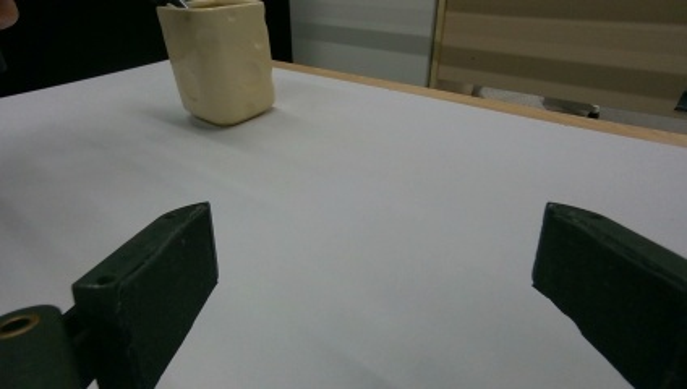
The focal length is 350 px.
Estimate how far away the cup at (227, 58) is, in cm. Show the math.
Actual size: about 9.7 cm
Edges: (172, 65), (269, 54)
Size in pixels = sqrt((269 - 172)^2 + (65 - 54)^2) = 98 px
Depth = focal length * actual size / size in pixels = 350 * 9.7 / 98 = 34.6 cm
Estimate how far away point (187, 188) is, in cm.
26.8
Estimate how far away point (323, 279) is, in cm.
19.2
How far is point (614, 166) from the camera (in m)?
0.286
